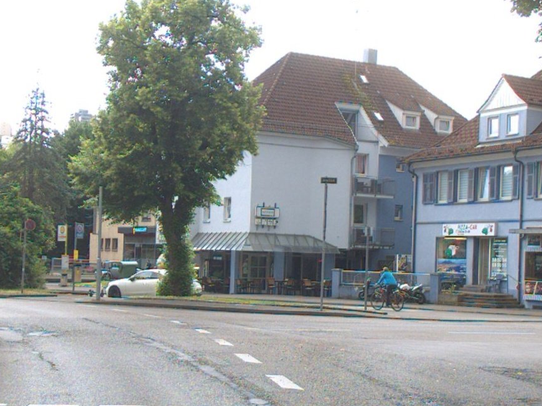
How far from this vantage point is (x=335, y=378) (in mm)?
13382

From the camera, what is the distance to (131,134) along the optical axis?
3705 cm

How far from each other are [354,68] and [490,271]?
2061cm

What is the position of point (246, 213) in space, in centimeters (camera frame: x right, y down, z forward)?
(-138, 57, 5695)

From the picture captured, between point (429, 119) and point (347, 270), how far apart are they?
35.9 feet

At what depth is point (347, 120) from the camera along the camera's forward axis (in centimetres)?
6435

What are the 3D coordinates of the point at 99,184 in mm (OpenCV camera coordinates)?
(-6589, -667, 38480)

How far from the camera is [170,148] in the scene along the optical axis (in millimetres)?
36865

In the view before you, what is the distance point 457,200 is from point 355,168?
819 centimetres

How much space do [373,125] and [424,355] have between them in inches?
1732

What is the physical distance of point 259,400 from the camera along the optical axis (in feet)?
36.0

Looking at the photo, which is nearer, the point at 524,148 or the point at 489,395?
the point at 489,395

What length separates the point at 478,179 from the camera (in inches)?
2014

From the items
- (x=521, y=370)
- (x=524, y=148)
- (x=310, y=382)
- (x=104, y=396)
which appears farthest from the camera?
(x=524, y=148)

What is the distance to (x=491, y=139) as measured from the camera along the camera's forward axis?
50.8 m

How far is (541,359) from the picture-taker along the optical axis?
1872cm

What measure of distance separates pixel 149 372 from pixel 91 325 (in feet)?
30.6

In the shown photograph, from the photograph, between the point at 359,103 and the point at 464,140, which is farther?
the point at 359,103

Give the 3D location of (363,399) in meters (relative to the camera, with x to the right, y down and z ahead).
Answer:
(1.05, 2.14, 11.41)

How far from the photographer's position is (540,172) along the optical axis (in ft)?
156

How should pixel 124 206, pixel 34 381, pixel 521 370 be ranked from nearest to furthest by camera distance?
1. pixel 34 381
2. pixel 521 370
3. pixel 124 206

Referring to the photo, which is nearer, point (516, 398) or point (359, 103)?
point (516, 398)

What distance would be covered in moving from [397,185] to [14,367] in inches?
1946
